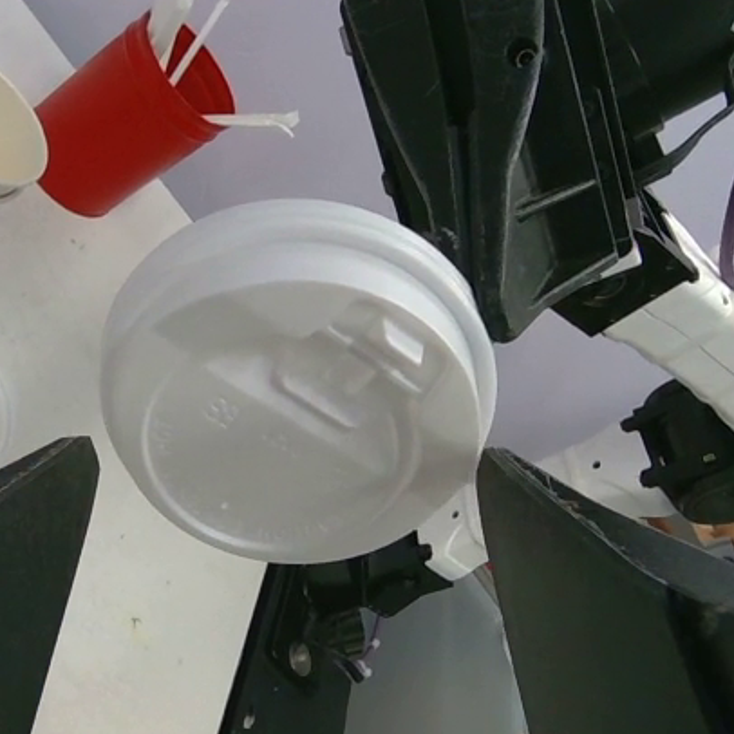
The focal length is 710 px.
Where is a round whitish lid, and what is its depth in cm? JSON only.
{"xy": [301, 367], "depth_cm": 13.9}
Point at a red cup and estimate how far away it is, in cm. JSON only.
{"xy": [120, 127], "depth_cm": 55.5}
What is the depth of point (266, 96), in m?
0.739
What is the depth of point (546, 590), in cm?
10.5
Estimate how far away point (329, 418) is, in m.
0.145
